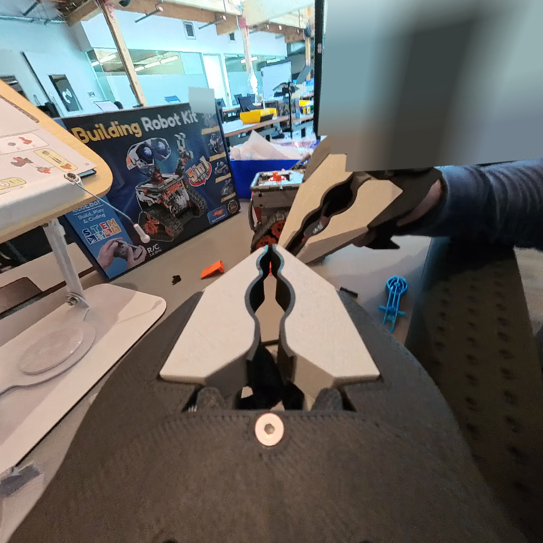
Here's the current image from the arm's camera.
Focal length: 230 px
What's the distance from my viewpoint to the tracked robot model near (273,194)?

34.4 centimeters

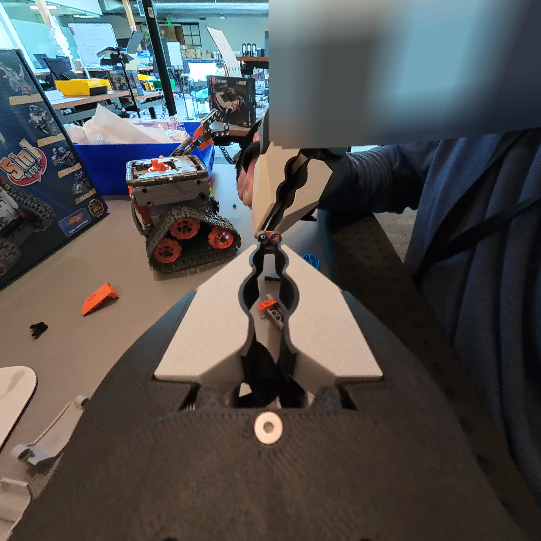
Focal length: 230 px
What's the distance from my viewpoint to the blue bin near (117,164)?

45.1 centimeters

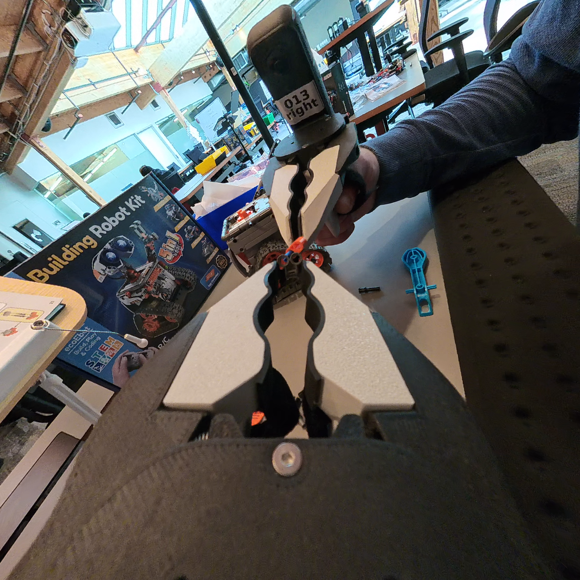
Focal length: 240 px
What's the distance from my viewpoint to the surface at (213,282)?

51.8 centimeters

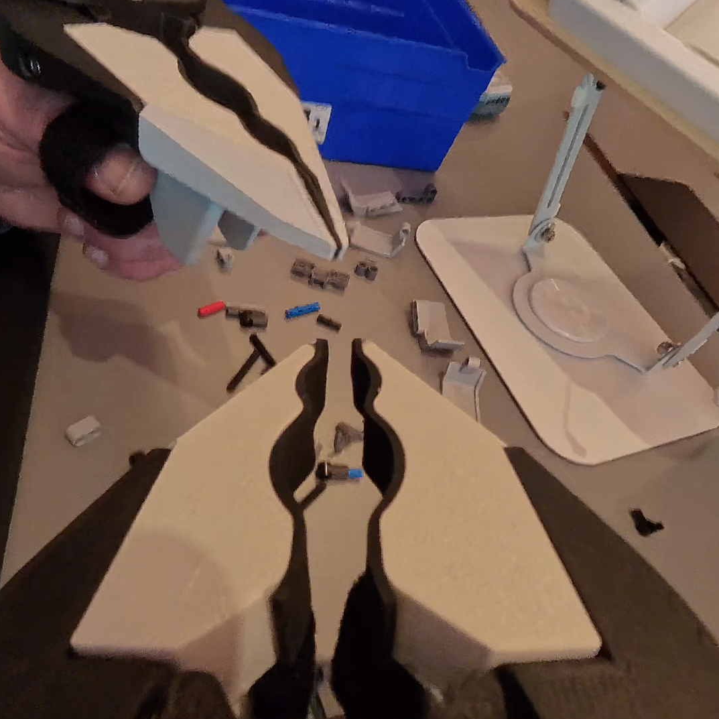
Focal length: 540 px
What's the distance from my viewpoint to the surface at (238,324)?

32.4 centimeters

